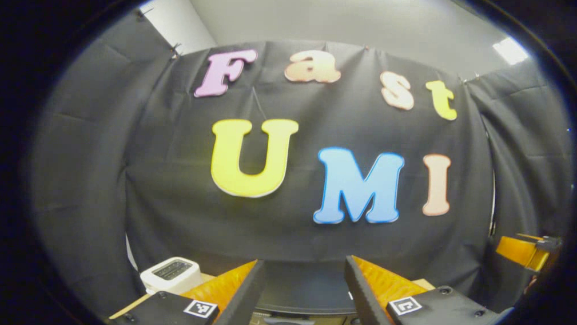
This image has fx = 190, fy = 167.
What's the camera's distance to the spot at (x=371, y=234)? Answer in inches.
Roughly 25.0 inches.
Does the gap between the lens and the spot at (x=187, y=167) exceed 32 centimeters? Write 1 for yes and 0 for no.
1
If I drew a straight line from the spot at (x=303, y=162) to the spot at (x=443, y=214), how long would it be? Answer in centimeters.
Roughly 73.9 centimeters.
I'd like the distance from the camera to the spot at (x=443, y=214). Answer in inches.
Roughly 24.0 inches.
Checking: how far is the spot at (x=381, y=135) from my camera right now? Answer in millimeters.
Roughly 712 millimeters.
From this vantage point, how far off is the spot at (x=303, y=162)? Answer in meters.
Roughly 0.713 meters.
